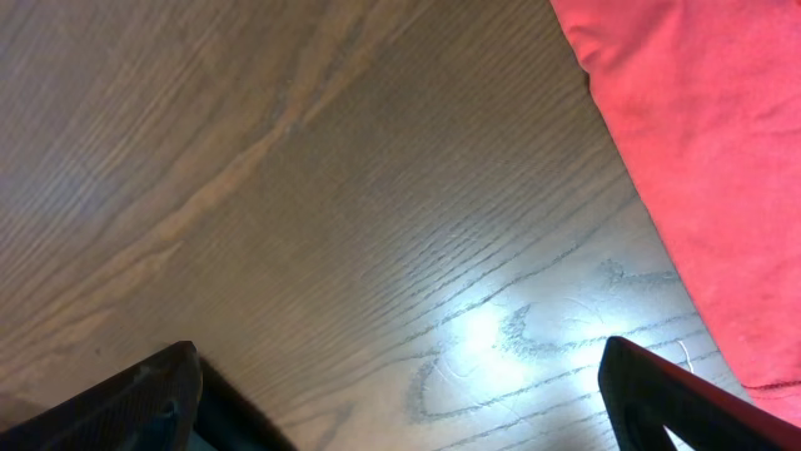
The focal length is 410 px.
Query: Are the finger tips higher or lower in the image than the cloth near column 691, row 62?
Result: lower
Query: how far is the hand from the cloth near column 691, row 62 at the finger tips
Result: about 8.4 in
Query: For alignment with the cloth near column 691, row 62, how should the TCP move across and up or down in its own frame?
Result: 5.7 in right, 2.4 in up
